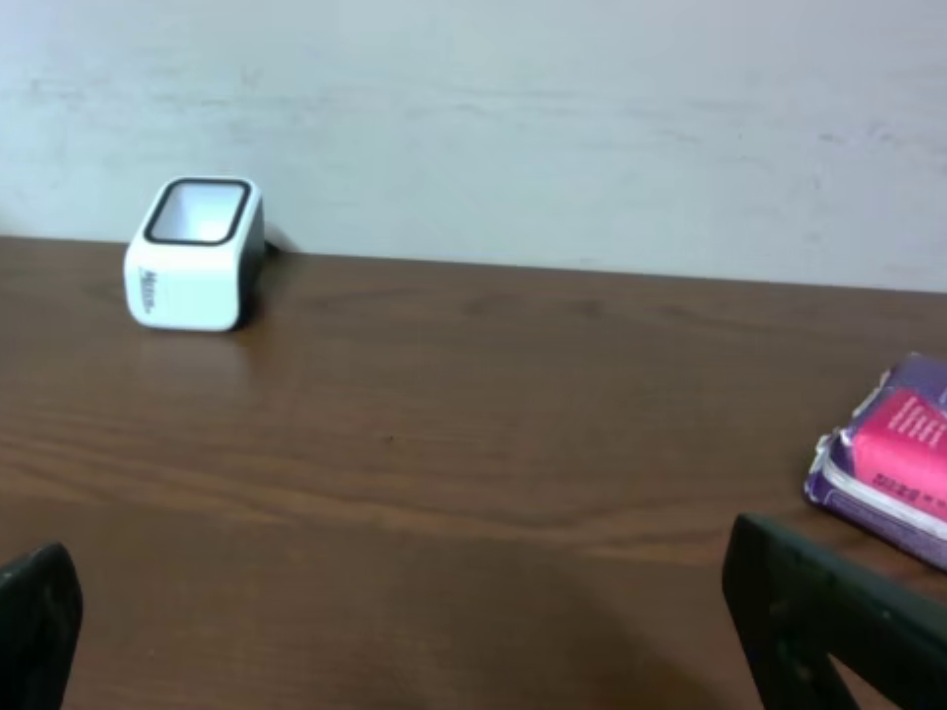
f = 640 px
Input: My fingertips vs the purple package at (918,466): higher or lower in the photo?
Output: lower
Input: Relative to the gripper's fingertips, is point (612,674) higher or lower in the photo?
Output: lower
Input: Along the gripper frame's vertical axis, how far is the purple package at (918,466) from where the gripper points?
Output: 4.0 inches down
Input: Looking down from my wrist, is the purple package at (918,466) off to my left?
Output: no
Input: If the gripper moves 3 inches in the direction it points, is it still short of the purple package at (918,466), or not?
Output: yes
